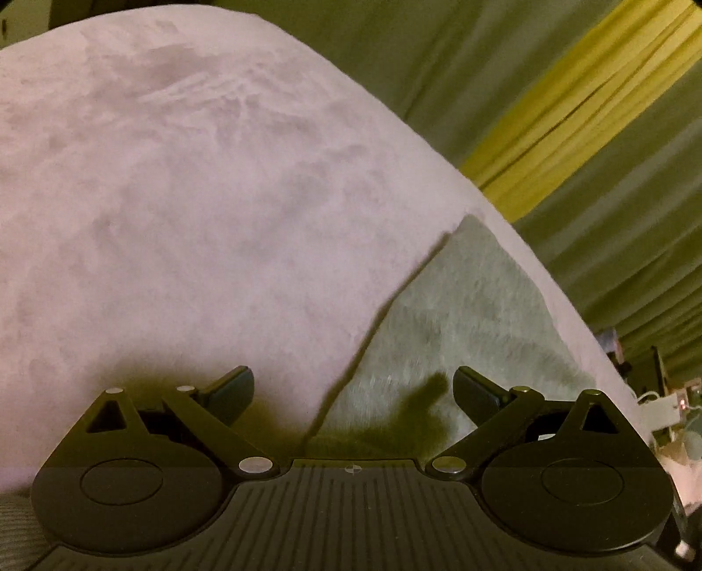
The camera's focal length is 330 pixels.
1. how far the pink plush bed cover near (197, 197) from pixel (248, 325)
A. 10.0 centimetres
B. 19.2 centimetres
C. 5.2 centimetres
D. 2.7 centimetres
A
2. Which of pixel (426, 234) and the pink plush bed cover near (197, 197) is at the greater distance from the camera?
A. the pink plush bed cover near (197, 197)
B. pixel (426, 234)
B
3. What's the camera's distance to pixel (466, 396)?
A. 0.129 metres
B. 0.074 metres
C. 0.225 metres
A
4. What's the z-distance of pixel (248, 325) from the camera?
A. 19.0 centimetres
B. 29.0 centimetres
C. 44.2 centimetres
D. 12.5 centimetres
A
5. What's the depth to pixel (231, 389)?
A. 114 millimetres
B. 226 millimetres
A
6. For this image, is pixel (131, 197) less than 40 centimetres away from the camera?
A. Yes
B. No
A
